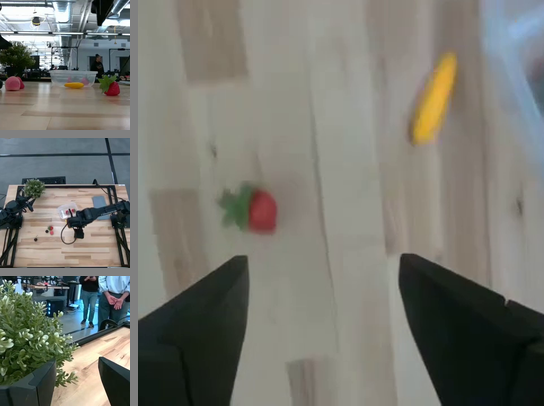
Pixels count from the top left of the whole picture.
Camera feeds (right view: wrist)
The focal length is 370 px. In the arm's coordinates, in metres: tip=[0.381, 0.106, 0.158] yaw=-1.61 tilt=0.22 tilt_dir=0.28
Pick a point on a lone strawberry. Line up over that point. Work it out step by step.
Lone strawberry: at (252, 209)
Where the gripper would land: (320, 196)
Error right in the image ≈ -0.049 m
Error up in the image ≈ -0.007 m
Image right, in the arm's axes = (cos(yaw), sin(yaw)) = (cos(-1.61), sin(-1.61)) = (-0.039, -0.999)
Image up, in the arm's axes = (-sin(yaw), cos(yaw)) = (0.999, -0.039)
Move = error right · image right + error up · image up = -0.049 · (-0.039, -0.999) + (-0.007) · (0.999, -0.039) = (-0.005, 0.049) m
Goal = tip + move = (0.381, 0.106) + (-0.005, 0.049) = (0.376, 0.155) m
Length of the move = √((-0.005)² + 0.049²) = 0.049 m
Lined up to begin with (within 0.02 m)? 0.049 ≥ 0.02, so no
